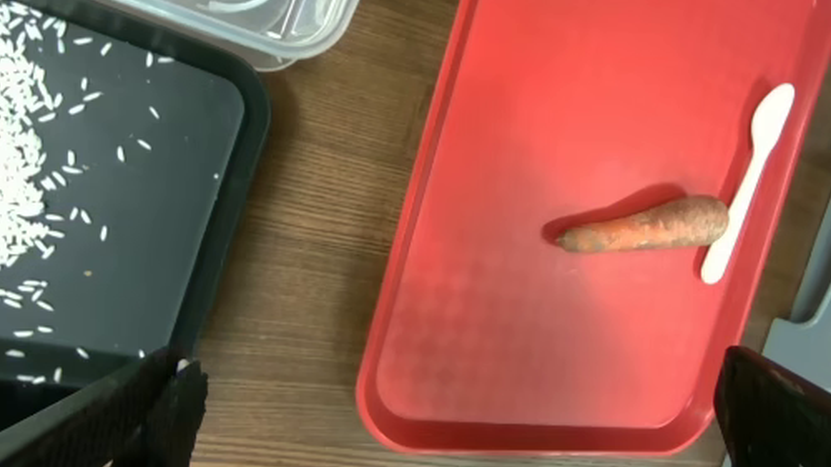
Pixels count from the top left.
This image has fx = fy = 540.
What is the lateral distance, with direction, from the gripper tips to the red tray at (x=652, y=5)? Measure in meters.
0.126 to the right
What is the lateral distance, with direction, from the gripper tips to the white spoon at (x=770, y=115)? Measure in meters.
0.229 to the right
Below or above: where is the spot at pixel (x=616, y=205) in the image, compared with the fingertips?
above
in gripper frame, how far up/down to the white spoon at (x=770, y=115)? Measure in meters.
0.056 down
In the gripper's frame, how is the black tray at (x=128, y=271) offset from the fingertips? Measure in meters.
0.158 to the left; 0.078 down; 0.140 forward
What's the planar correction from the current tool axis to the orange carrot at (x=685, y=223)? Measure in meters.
0.149 to the right; 0.107 down
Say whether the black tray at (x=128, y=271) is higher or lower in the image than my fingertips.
higher
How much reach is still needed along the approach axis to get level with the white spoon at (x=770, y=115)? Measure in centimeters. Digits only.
30.7
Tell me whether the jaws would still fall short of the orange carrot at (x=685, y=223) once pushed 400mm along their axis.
no
